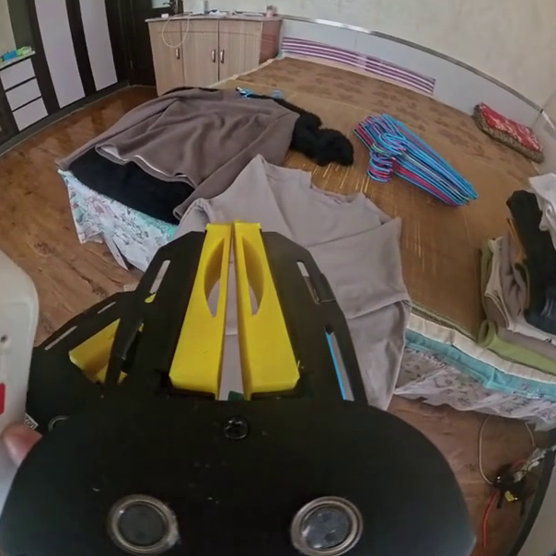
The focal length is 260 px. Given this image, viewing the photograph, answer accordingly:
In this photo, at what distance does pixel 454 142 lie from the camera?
1.91 metres

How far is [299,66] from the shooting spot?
8.445 ft

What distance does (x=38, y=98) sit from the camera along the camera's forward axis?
238.6 centimetres

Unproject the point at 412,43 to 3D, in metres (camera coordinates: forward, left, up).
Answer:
(2.256, -1.994, 2.920)

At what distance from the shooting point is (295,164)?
1234 mm

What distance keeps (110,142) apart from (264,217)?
3.015 ft

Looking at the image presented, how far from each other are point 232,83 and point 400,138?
172.1 cm

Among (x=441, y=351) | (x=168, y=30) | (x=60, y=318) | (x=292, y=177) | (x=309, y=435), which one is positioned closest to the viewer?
(x=309, y=435)

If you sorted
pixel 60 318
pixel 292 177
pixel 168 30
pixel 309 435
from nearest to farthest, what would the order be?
pixel 309 435
pixel 292 177
pixel 60 318
pixel 168 30

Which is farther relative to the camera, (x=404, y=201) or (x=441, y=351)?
(x=404, y=201)

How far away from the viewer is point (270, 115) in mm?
1321

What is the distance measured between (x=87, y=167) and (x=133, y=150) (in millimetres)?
277

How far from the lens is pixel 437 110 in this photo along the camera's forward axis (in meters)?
2.42

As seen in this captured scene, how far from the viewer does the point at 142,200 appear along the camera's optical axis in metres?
0.93

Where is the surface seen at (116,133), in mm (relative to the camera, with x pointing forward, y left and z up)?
(1049, 865, 757)

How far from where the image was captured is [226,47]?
97.12 inches

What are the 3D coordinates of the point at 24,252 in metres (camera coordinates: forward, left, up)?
(1.728, 2.477, 0.120)

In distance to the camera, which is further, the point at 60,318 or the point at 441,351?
the point at 60,318

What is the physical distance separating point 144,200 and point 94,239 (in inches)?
39.17

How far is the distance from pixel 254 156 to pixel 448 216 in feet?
3.56

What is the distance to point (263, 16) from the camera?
2317 mm

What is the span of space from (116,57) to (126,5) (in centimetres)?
116.1

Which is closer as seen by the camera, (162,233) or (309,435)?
(309,435)
